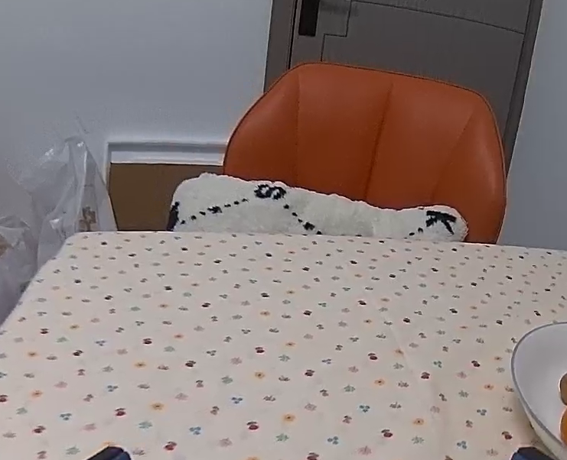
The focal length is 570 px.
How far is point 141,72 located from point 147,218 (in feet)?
1.534

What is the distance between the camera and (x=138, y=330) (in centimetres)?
44.8

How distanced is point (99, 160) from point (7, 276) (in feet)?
1.609

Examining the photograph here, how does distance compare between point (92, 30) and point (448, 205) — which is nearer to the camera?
point (448, 205)

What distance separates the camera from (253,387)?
391 millimetres

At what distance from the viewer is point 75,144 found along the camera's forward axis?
1595 millimetres

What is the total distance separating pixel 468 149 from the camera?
0.893 m

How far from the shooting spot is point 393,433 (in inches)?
14.03

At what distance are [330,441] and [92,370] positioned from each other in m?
0.180

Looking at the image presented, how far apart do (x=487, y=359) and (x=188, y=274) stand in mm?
286

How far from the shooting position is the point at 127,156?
5.851 feet

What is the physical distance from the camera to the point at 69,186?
1.592 metres

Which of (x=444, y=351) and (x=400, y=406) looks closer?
(x=400, y=406)

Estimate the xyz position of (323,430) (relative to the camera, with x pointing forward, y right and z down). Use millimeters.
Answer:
(355, 25, 130)

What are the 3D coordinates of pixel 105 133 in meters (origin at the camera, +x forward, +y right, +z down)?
(1.785, -0.577, -0.327)

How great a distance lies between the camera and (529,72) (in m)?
1.819

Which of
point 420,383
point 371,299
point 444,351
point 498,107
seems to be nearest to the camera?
point 420,383

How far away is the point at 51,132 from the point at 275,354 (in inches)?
62.50

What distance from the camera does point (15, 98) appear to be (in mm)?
1696

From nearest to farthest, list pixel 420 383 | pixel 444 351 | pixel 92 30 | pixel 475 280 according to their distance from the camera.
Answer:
pixel 420 383 → pixel 444 351 → pixel 475 280 → pixel 92 30

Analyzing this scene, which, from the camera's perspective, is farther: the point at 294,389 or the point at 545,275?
the point at 545,275

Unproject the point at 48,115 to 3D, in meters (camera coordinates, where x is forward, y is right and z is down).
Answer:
(1.735, -0.767, -0.393)

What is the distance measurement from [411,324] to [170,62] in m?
1.460
